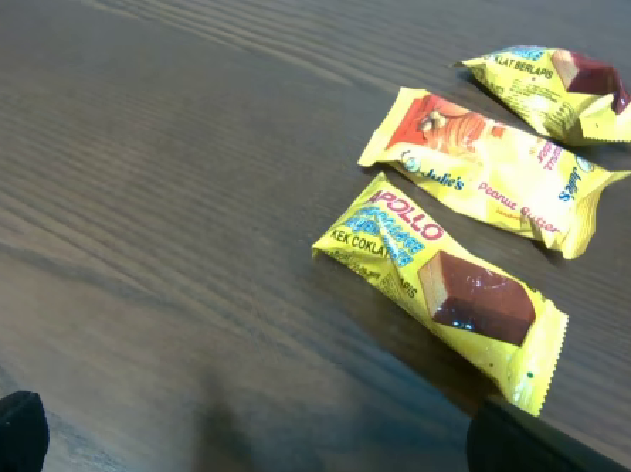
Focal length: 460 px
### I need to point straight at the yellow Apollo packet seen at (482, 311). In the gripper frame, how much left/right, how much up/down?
right 0.092 meters, then down 0.028 meters

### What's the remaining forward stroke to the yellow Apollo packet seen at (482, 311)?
0.084 meters

